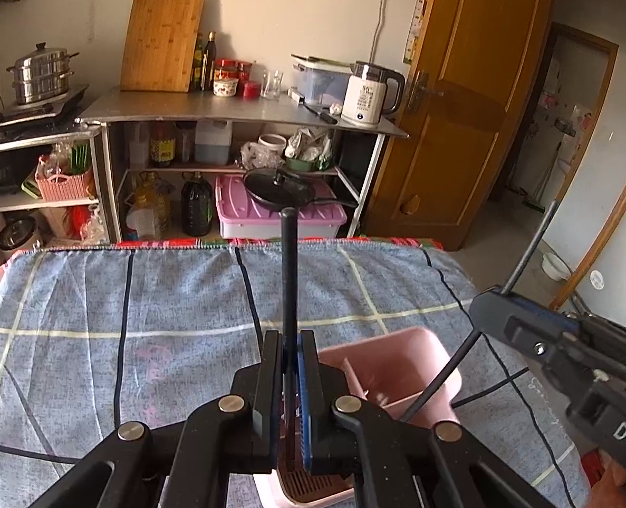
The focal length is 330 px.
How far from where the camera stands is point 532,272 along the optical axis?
6.858 feet

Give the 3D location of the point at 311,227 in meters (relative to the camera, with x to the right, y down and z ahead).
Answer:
(-0.006, -0.105, 1.311)

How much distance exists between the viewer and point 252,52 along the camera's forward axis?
3.982ft

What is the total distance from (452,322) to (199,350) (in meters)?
0.362

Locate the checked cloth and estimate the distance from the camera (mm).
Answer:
(111,335), 317 mm

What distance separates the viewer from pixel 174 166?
4.255 ft

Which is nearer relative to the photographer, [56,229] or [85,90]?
[85,90]

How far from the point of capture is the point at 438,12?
961mm

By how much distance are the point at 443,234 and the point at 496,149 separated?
60.6 cm

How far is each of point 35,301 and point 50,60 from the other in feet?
3.303

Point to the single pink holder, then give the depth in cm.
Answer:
(406, 362), 25.7 cm

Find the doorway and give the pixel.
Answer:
(575, 140)

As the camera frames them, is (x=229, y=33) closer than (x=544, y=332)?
No

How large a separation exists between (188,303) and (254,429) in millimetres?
338

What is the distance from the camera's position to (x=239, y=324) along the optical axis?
377 mm

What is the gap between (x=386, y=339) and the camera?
0.238m

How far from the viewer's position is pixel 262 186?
1.266 meters

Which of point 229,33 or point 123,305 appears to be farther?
point 229,33

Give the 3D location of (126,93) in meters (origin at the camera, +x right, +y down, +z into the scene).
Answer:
(-0.748, -0.663, 1.046)

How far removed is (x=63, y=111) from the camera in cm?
77.5
